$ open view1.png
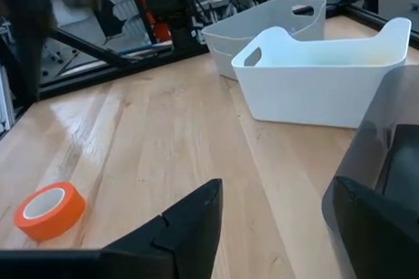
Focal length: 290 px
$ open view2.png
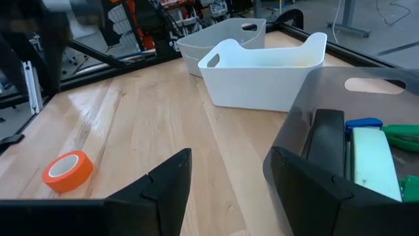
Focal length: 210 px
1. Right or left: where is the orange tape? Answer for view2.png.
left
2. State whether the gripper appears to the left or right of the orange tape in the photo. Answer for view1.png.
right
